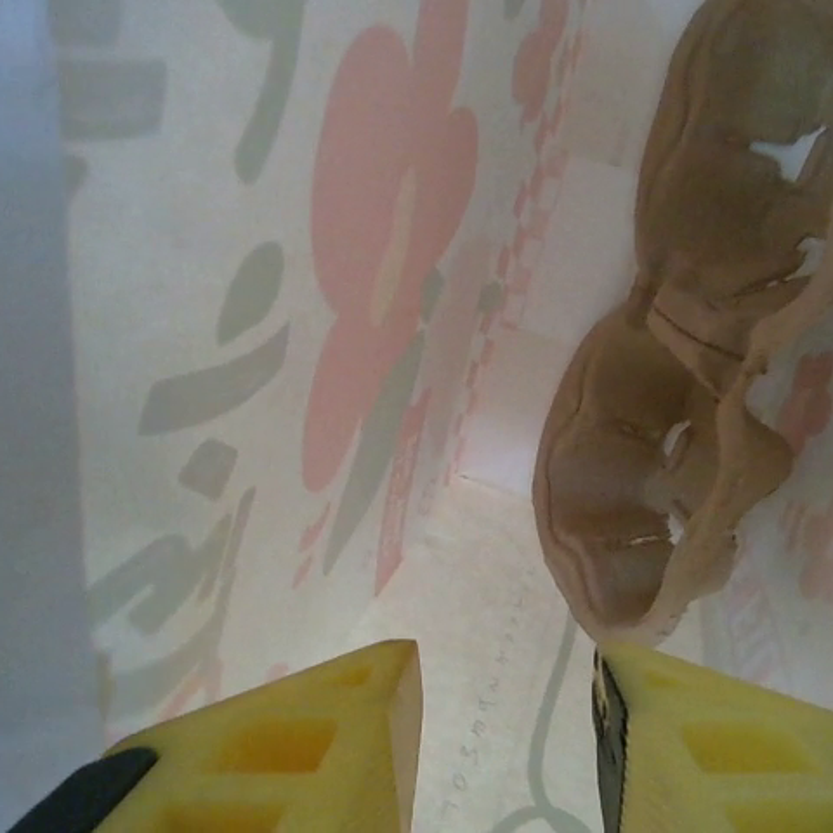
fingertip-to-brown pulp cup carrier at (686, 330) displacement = right by 56 mm, up by 5 mm, forward by 130 mm
